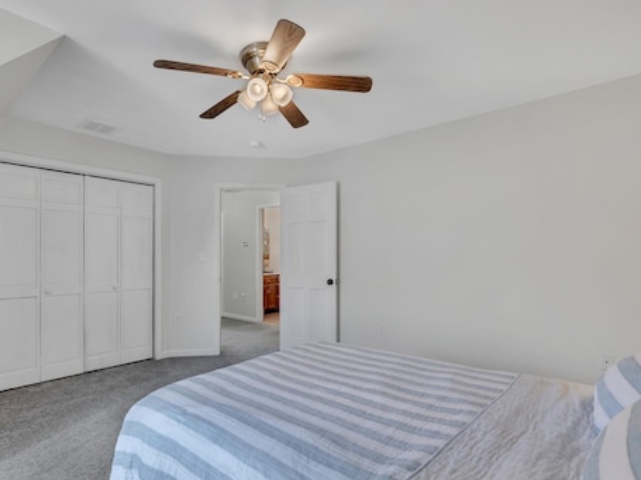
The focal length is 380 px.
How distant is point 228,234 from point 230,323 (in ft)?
5.70

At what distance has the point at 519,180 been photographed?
3309 mm

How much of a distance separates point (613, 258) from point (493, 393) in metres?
1.90

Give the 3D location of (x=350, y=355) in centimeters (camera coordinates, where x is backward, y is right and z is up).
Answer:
(-221, 16, -68)

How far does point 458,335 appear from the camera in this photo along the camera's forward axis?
3520 millimetres

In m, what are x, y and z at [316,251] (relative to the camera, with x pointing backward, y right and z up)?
(-4.32, -0.08, -0.14)

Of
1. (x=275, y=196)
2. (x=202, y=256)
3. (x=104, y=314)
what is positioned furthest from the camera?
(x=275, y=196)

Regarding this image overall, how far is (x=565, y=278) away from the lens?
122 inches

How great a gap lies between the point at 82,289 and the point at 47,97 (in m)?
1.82

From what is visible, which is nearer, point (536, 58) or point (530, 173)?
point (536, 58)

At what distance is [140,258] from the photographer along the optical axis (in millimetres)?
4030

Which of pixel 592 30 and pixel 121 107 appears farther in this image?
pixel 121 107

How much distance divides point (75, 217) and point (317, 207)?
2549 millimetres

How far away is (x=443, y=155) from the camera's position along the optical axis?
368 centimetres

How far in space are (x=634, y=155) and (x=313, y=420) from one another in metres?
2.94

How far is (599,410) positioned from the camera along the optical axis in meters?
1.36

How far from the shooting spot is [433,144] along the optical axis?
3733 mm

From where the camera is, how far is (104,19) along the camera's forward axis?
189cm

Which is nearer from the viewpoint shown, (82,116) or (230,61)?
(230,61)

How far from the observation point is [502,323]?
3337 mm

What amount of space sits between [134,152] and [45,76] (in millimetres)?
1527

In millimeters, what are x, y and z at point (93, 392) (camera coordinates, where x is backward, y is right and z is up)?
(-3028, -2006, -1344)

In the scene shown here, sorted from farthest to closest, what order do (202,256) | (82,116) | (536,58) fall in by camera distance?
(202,256)
(82,116)
(536,58)
